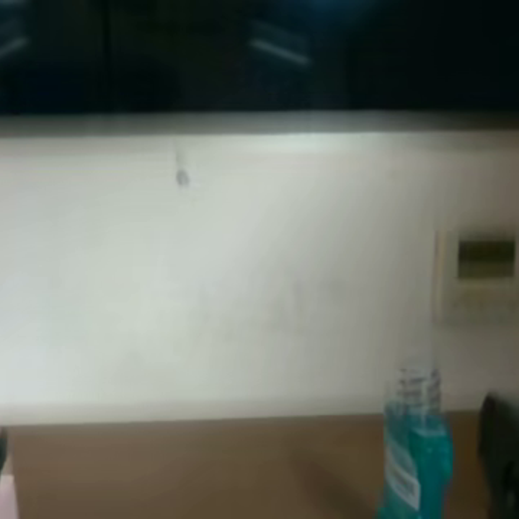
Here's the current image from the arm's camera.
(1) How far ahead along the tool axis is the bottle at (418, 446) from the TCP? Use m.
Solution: 0.191 m
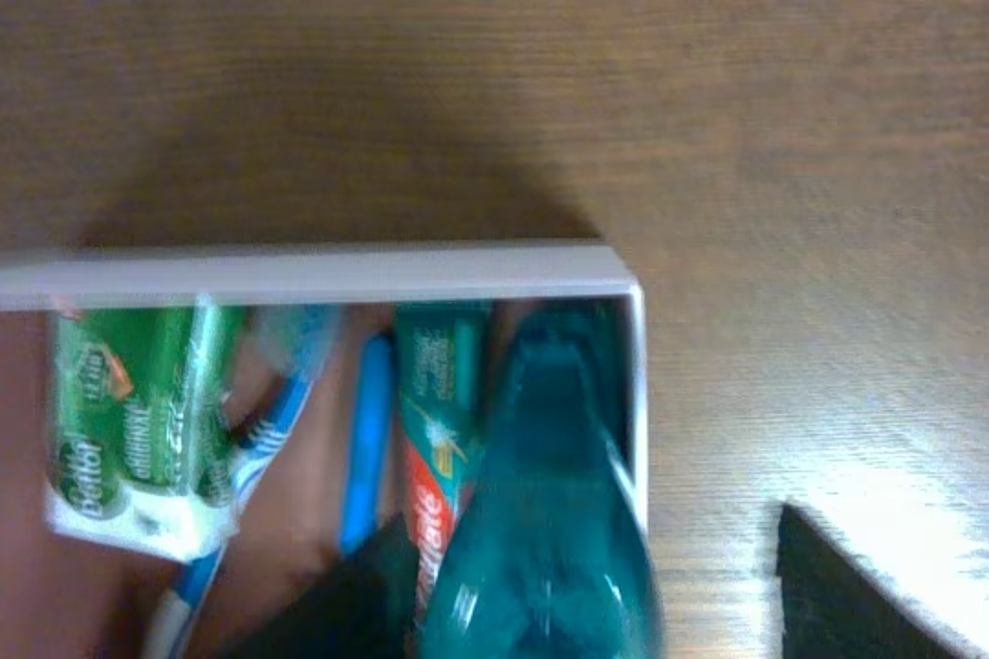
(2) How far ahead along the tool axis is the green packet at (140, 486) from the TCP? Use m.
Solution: 0.073 m
